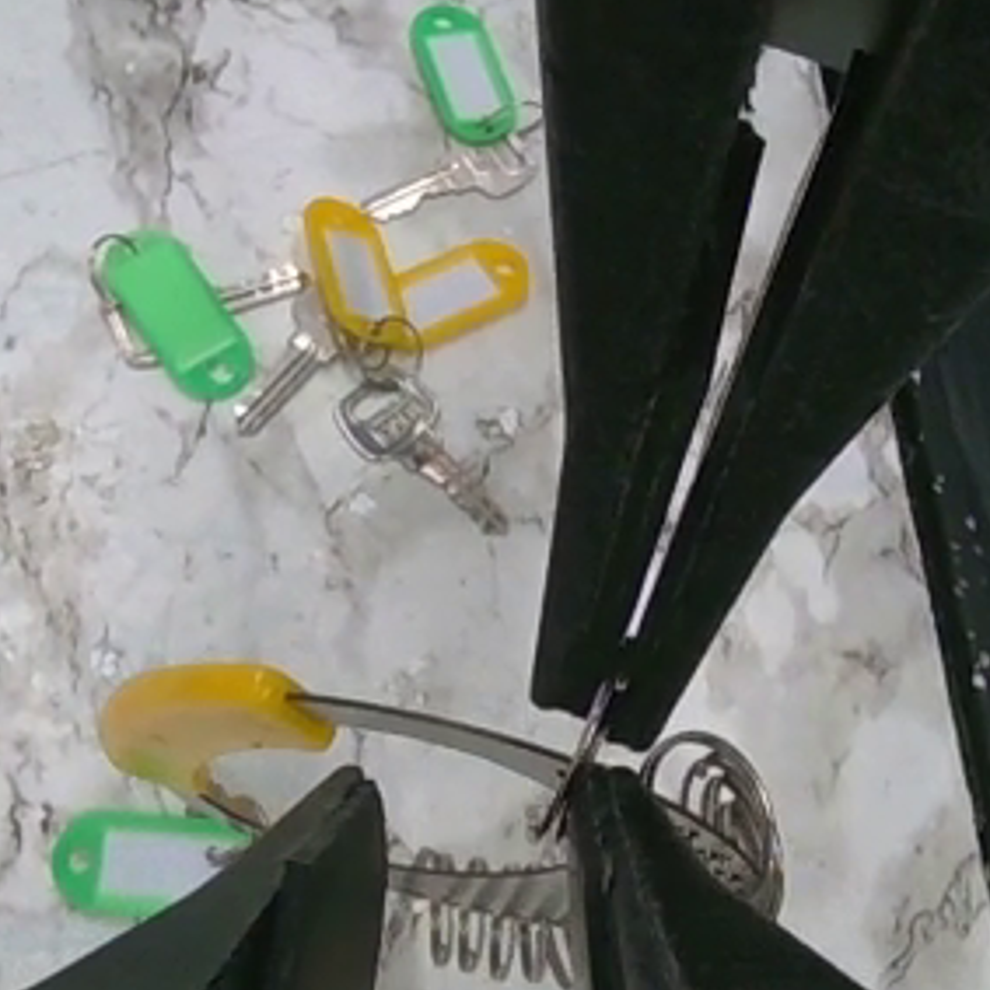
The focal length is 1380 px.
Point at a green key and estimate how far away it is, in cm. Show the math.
Pixel: (166, 313)
Endpoints: (112, 237), (219, 397)
Span in the image = √((219 − 112)² + (397 − 237)²) = 192 px
Real span ≈ 5.0 cm
Depth = focal length × real span / span in the image = 1380 × 5.0 / 192 = 35.9 cm
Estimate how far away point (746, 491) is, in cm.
12.4
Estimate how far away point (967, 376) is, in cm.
39.8
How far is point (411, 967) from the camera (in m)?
0.313
